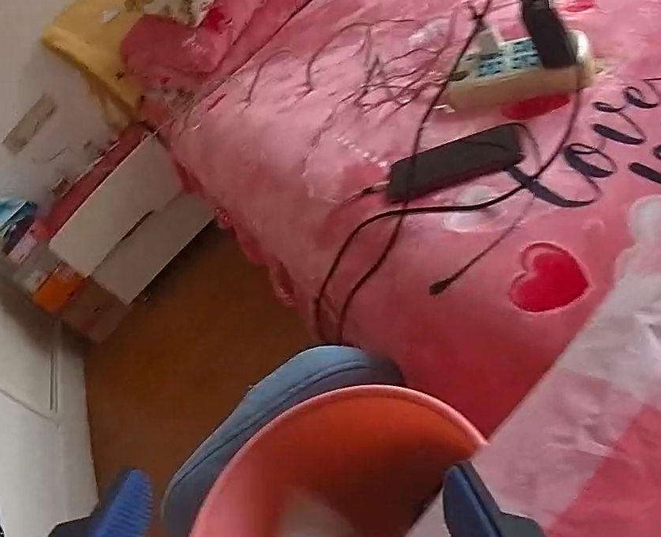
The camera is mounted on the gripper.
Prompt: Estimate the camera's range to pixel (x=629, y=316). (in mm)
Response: 161mm.

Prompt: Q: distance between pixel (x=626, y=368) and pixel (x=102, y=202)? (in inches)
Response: 61.7in.

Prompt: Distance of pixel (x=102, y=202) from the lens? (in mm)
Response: 1451mm.

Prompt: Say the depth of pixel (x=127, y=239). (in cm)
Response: 157.0cm.

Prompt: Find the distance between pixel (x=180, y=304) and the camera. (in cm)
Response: 159.2cm.

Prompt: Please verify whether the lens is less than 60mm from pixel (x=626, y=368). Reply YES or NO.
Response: NO.

